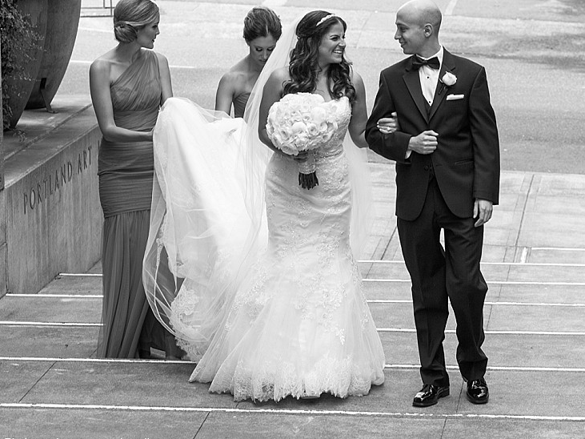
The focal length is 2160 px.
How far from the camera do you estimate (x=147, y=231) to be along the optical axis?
43.6 feet

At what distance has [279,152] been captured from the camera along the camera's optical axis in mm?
11162

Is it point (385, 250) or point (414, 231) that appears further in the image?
point (385, 250)

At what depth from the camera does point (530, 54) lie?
38.2 metres

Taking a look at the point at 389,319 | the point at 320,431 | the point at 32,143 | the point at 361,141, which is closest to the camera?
the point at 320,431

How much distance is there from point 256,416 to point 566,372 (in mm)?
2050

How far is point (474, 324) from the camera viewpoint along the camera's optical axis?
1070cm

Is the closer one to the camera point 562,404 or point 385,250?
point 562,404

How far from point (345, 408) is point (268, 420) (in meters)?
0.77

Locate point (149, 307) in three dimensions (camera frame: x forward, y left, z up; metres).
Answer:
(13.13, 0.87, -0.53)

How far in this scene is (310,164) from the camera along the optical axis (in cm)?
1107

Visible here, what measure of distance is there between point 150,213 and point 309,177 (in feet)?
8.10

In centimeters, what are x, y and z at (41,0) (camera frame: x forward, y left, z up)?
(1898, 221, 193)

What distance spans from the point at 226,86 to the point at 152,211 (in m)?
1.85

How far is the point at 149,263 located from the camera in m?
12.6

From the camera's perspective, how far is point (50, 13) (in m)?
20.0

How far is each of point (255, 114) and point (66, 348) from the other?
244cm

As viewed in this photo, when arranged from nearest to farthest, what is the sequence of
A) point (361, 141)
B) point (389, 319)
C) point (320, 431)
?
point (320, 431) < point (361, 141) < point (389, 319)

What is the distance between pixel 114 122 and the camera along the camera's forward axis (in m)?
12.9

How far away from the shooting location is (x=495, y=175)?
10.4m

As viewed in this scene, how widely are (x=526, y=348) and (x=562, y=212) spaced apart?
9.54 metres

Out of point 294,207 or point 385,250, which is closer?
point 294,207

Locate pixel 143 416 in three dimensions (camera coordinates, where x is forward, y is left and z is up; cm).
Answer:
(994, 69, -91)
